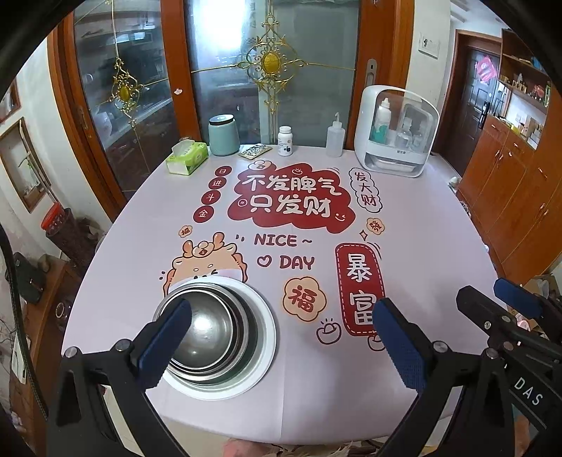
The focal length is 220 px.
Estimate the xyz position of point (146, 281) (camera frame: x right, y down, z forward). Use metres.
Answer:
(-0.292, 0.095, 0.406)

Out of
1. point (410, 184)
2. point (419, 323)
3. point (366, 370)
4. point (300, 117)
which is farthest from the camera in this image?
point (300, 117)

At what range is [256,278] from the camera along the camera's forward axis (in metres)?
0.419

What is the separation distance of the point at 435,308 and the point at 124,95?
4.426 feet

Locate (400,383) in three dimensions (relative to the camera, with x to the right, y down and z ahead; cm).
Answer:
(21.3, 25.5, 27.1)

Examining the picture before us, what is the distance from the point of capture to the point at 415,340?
6.9cm

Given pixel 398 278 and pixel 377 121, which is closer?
pixel 398 278

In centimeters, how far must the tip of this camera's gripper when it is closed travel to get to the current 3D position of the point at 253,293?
25.7

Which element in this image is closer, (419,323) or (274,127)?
(419,323)

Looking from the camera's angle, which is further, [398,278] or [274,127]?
[274,127]

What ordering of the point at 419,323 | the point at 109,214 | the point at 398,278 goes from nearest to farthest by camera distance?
the point at 419,323
the point at 398,278
the point at 109,214

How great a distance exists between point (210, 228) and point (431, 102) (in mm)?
912

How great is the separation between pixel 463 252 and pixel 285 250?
508 mm

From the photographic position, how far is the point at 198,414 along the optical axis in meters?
0.245

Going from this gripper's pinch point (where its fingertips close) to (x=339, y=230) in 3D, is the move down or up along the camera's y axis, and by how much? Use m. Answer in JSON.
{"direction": "up", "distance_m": 0.053}

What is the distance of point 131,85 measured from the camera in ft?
1.984

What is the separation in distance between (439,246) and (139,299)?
73.9 cm

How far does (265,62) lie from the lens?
0.561 meters

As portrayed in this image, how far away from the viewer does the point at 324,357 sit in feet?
1.040

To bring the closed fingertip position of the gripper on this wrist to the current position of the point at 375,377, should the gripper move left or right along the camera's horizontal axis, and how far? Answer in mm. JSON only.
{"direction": "right", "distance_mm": 163}

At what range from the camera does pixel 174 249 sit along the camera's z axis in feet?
1.524

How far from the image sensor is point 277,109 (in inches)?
28.18

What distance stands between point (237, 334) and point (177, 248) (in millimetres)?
291

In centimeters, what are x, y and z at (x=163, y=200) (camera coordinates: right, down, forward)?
(-35.3, -11.5, 58.3)

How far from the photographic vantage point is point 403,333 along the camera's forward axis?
0.247ft

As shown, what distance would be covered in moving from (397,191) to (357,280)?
1.233 ft

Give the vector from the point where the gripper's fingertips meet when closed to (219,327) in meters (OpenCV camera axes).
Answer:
(-0.079, 0.082, 0.130)
